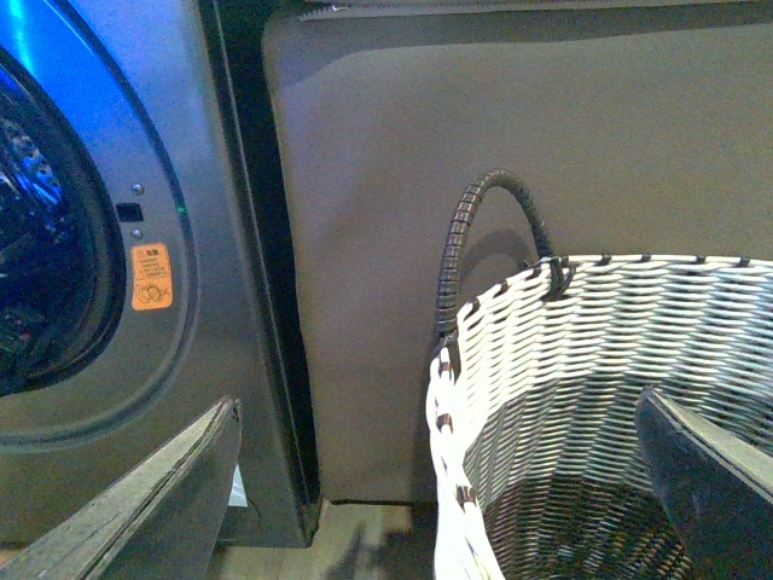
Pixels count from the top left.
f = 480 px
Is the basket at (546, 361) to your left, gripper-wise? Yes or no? No
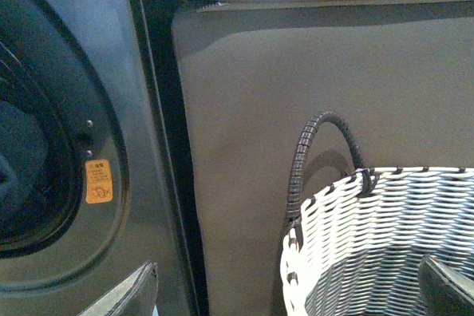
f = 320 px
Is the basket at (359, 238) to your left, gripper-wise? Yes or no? No
